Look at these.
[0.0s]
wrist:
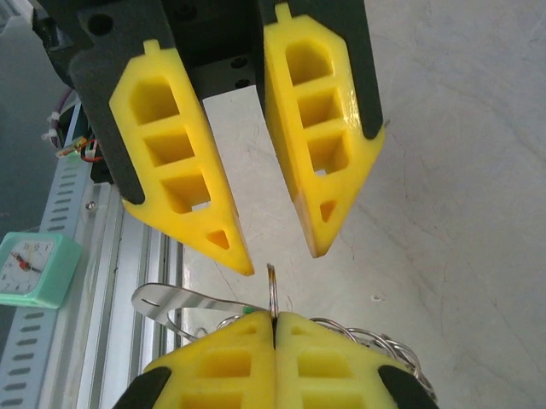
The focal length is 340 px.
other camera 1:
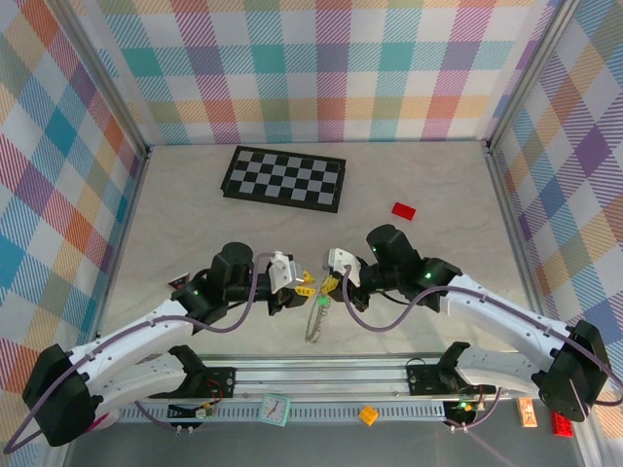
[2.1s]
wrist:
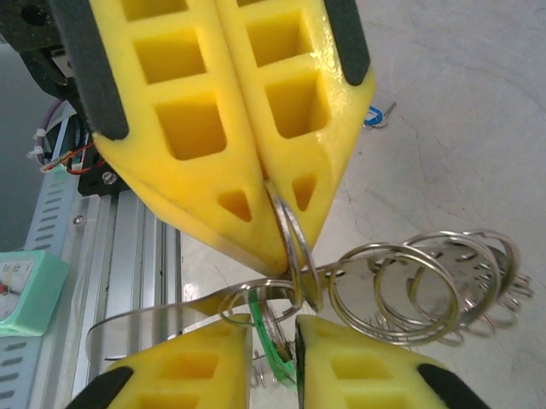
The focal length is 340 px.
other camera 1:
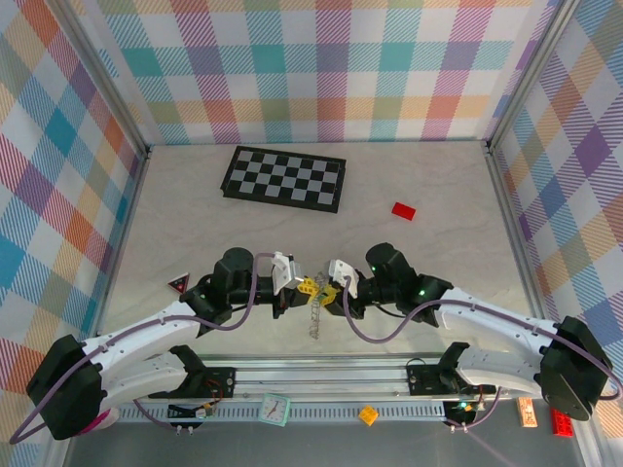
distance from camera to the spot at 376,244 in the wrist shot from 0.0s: 11.8 inches
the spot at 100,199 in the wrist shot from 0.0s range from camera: 13.8 inches
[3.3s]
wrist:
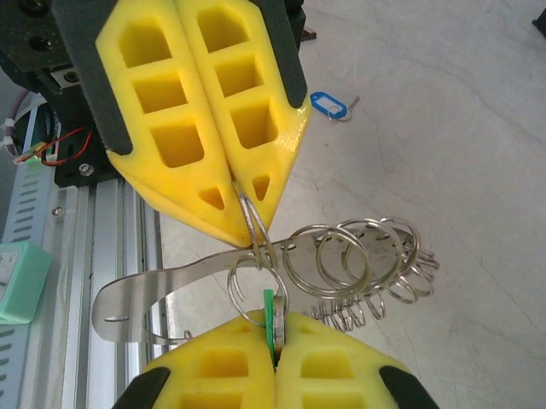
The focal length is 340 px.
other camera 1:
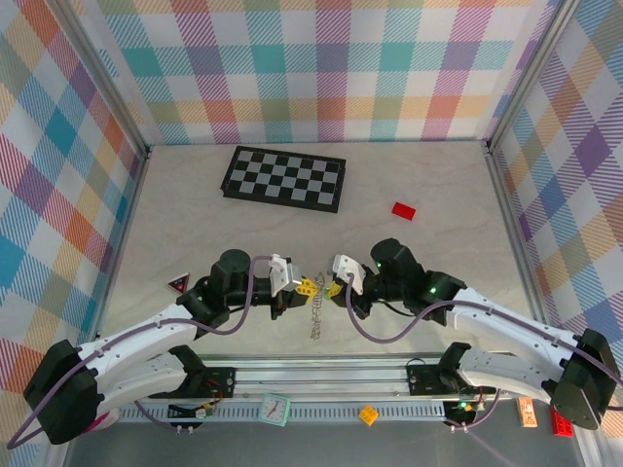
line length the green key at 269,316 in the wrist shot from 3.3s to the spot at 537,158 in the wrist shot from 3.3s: 13.7 inches
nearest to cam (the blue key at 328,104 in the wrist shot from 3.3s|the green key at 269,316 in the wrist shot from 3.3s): the green key
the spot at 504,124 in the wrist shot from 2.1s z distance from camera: 12.1 inches
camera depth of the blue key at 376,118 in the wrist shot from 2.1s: 13.1 inches
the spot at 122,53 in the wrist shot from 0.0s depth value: 3.1 inches
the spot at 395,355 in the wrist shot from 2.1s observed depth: 2.6 inches
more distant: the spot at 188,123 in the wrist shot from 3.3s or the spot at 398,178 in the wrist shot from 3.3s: the spot at 398,178 in the wrist shot from 3.3s
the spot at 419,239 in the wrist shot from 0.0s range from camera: 11.7 inches
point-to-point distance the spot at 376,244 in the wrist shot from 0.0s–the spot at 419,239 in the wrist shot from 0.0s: 1.5 inches
